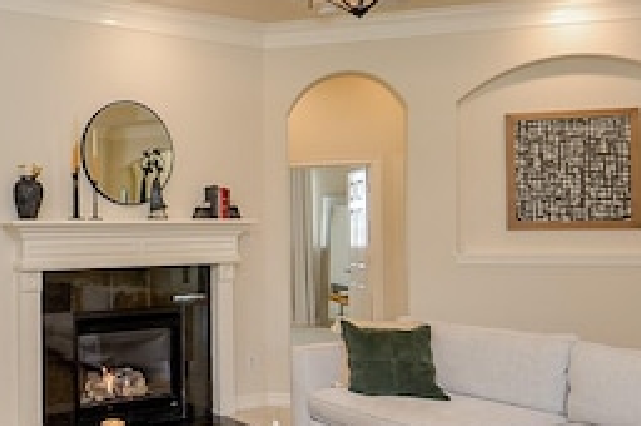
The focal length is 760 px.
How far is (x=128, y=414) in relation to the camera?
5.10 metres

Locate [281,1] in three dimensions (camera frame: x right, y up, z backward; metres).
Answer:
(-0.30, 1.44, -5.38)

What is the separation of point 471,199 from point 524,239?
46 centimetres

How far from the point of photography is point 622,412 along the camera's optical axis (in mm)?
3884

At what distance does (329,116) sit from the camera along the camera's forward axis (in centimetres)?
797

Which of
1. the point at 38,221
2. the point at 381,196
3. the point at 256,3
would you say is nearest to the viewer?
the point at 38,221

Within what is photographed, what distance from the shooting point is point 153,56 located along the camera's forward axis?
5393 mm

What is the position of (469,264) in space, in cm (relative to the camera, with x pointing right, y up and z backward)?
(102, -39, -603)

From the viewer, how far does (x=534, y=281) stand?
600 cm

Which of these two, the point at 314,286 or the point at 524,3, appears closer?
the point at 524,3

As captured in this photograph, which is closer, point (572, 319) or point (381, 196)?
point (572, 319)

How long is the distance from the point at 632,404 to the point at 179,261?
2804 millimetres

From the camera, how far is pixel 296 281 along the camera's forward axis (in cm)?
907

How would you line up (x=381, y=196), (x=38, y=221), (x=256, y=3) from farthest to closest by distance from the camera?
1. (x=381, y=196)
2. (x=256, y=3)
3. (x=38, y=221)

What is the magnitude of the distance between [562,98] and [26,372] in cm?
424

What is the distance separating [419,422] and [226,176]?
2.57m

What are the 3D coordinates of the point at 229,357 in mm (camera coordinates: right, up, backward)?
(-682, -1056, -5542)

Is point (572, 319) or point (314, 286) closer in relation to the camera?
point (572, 319)

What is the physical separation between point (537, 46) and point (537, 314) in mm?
1897

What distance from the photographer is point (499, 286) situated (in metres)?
6.02

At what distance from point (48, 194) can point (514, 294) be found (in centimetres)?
343

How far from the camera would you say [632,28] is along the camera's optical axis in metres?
5.93

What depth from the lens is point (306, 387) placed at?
441cm
